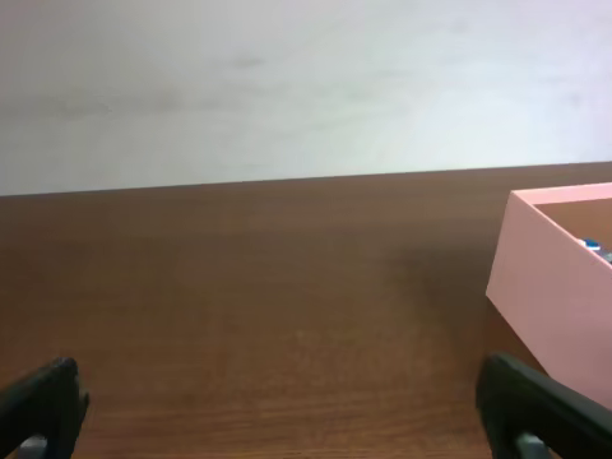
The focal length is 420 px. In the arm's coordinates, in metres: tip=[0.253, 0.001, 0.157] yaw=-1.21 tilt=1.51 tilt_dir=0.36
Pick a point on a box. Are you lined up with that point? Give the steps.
Box: pixel (607, 338)
Going straight down, the gripper lands: below the image
Gap right in the image ≈ 0.186 m
Gap up in the image ≈ 0.114 m
Image right, in the arm's axes = (cos(yaw), sin(yaw)) = (cos(-1.21), sin(-1.21)) = (0.353, -0.936)
Image up, in the arm's axes = (-sin(yaw), cos(yaw)) = (0.936, 0.353)
Move = gap right * image right + gap up * image up = 0.186 * (0.353, -0.936) + 0.114 * (0.936, 0.353) = (0.172, -0.134) m
Goal = tip + move = (0.253, 0.001) + (0.172, -0.134) = (0.425, -0.133) m
Length of the move = sqrt(0.172^2 + (-0.134)^2) = 0.218 m
Lined up (within 0.02 m)? 0.218 >= 0.02, so no
